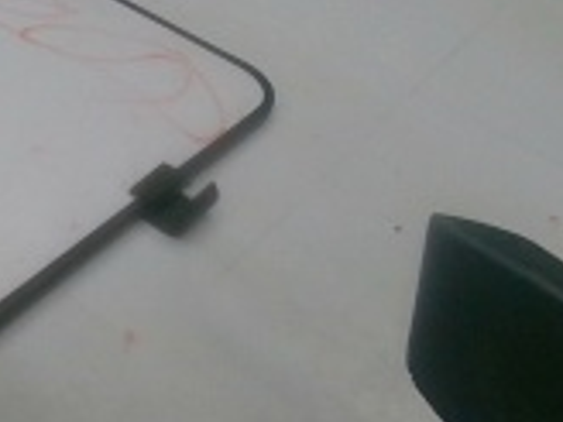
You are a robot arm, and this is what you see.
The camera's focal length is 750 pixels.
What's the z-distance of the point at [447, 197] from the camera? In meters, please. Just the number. 0.244
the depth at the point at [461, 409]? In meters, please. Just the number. 0.096
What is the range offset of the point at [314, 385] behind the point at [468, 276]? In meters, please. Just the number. 0.080
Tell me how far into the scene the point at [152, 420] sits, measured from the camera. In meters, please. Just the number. 0.155
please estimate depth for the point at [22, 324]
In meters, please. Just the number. 0.160
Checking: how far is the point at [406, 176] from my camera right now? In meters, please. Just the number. 0.246
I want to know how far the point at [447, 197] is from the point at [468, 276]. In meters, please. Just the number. 0.151
